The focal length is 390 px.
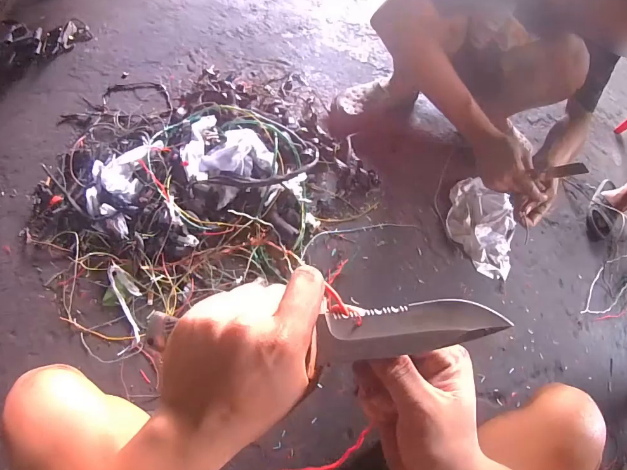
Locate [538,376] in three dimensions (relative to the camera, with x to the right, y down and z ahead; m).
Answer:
(0.563, 0.342, 0.798)

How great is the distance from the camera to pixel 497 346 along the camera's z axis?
0.81 m

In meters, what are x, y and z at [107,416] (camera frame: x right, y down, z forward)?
(-0.176, 0.159, 0.278)

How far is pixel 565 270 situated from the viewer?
0.93 meters

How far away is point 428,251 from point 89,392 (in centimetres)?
77.0

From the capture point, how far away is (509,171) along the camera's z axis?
0.55m

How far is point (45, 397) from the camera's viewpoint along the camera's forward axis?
9.63 inches

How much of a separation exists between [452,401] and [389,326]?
63 mm

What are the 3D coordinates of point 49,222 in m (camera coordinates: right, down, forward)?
(-0.644, -0.032, 0.796)

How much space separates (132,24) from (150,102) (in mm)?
447

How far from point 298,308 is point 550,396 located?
1.029 ft

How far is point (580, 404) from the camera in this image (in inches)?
11.80

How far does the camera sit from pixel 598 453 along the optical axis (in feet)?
0.91

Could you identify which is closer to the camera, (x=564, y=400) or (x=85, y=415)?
(x=85, y=415)

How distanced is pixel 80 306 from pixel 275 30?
1.01m

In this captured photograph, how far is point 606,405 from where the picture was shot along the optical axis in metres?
0.80

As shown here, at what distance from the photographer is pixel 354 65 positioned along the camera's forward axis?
112.5 centimetres

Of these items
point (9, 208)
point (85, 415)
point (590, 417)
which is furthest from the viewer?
point (9, 208)

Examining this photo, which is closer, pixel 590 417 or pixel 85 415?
pixel 85 415

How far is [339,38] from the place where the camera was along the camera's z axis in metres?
1.17

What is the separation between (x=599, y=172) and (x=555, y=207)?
0.34 m

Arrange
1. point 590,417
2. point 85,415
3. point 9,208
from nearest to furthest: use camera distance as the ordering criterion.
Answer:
point 85,415, point 590,417, point 9,208

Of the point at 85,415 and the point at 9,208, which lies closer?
the point at 85,415
